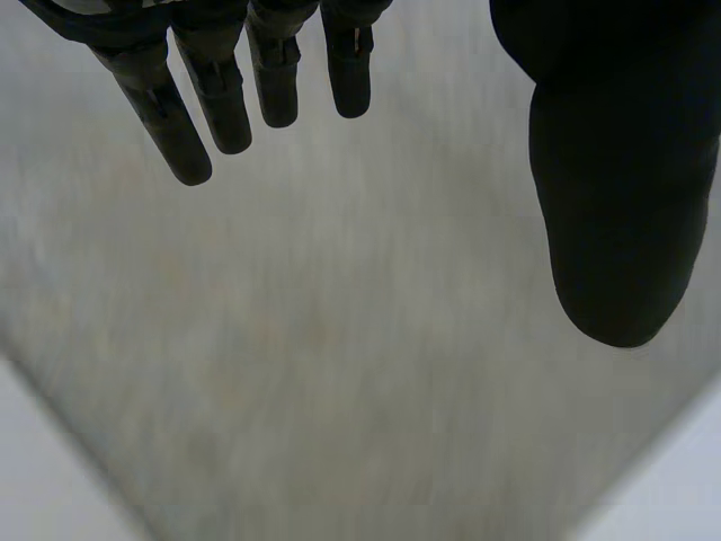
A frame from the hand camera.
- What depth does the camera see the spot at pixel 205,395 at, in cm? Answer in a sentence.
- The range from the camera to the spot at pixel 205,395 is 53.8 cm.
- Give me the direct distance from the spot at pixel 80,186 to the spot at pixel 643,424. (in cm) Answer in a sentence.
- The spot at pixel 80,186 and the spot at pixel 643,424 are 78.3 cm apart.
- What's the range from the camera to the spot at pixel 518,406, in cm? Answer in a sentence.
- The distance from the camera to the spot at pixel 518,406 is 55.3 cm.
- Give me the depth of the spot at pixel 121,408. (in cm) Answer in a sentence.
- Measured from the camera, the spot at pixel 121,408 is 53.1 cm away.
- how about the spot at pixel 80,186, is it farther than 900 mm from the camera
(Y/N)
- N
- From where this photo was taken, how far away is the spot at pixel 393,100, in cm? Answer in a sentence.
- The depth of the spot at pixel 393,100 is 60.3 cm.
